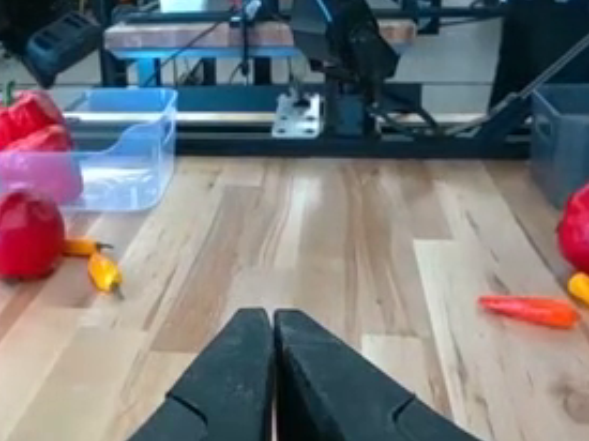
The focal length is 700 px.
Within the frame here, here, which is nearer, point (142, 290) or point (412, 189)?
point (142, 290)

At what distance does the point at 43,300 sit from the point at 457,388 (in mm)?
272

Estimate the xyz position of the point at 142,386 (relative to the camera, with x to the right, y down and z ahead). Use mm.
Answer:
(-85, 92, 379)

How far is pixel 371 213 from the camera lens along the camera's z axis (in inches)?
24.02

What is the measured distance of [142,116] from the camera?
68.7cm

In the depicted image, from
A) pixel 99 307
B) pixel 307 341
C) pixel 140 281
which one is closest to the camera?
pixel 307 341

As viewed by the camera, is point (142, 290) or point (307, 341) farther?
point (142, 290)

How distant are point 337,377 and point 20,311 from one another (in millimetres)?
416

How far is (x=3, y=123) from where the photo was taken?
63.4cm

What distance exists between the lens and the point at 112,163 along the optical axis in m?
0.608

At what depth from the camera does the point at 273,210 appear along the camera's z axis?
0.614 metres

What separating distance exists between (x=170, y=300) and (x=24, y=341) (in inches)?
3.91

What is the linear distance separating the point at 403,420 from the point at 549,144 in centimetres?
60.9

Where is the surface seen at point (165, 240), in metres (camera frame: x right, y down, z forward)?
(-0.105, 0.016, 0.554)

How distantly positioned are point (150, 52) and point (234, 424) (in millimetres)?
1758

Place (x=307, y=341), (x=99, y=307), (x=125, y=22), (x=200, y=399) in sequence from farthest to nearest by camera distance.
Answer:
1. (x=125, y=22)
2. (x=99, y=307)
3. (x=307, y=341)
4. (x=200, y=399)

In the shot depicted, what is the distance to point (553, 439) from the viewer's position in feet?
1.144

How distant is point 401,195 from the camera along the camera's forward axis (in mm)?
649

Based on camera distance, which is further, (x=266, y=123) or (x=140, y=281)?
(x=266, y=123)

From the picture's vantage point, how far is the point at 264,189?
66.5 cm

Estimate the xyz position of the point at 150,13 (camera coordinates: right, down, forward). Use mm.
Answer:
(-392, -561, 1852)

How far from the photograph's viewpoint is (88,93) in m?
0.695

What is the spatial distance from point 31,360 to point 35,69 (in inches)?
9.74
